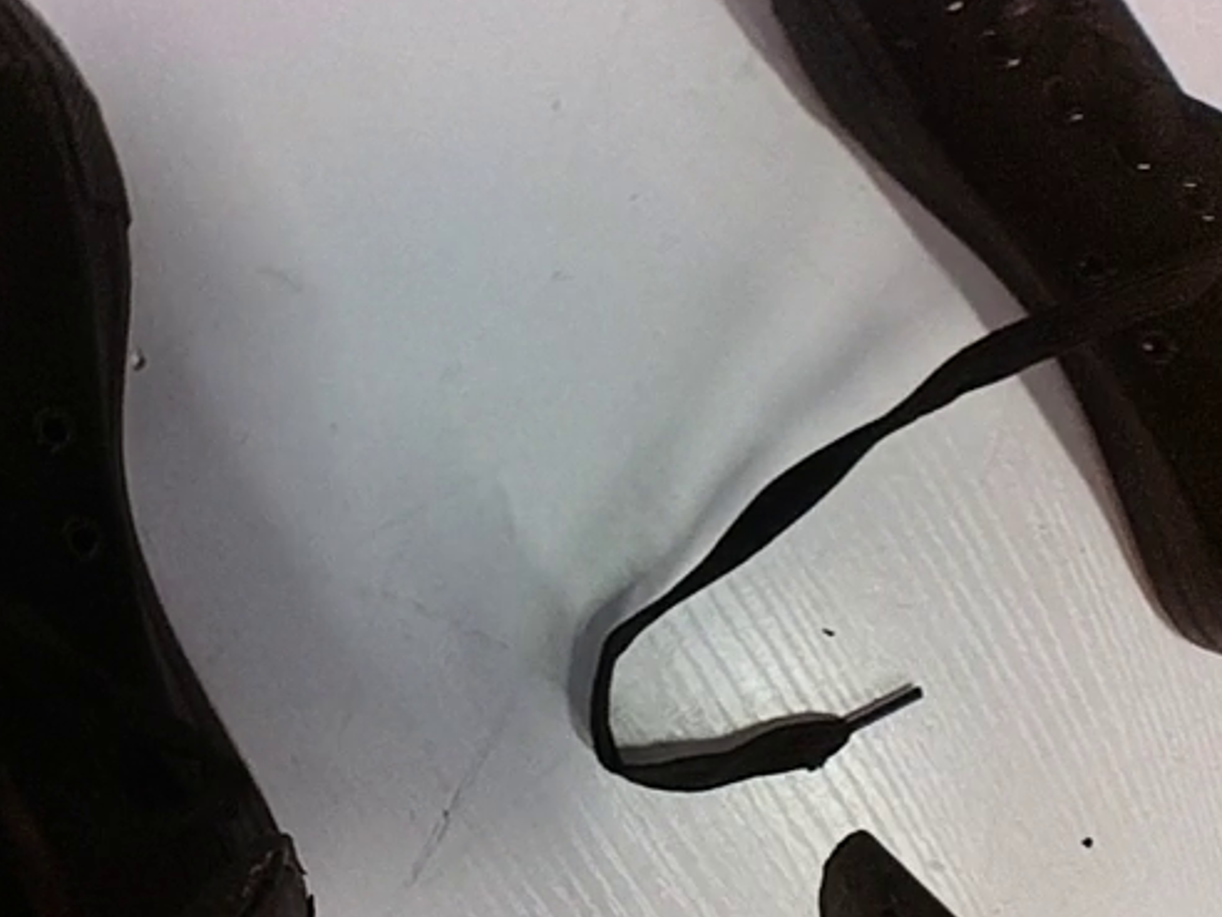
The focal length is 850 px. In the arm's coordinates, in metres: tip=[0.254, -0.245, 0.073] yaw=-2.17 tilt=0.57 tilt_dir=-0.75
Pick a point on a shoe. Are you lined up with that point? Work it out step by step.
Shoe: at (8, 682)
Spot straight below the gripper: (545, 738)
Gap right in the picture ≈ -0.088 m
Gap up in the picture ≈ 0.016 m
Picture right, in the arm's axes = (cos(yaw), sin(yaw)) = (cos(-2.17), sin(-2.17)) = (-0.564, -0.826)
Picture up, in the arm's axes = (-sin(yaw), cos(yaw)) = (0.826, -0.564)
Move = gap right × picture right + gap up × picture up = -0.088 × (-0.564, -0.826) + 0.016 × (0.826, -0.564) = (0.063, 0.064) m
Goal = tip + move = (0.254, -0.245) + (0.063, 0.064) = (0.317, -0.181) m
Distance to move = √(0.063² + 0.064²) = 0.090 m
Lined up (within 0.02 m)? 0.090 ≥ 0.02, so no
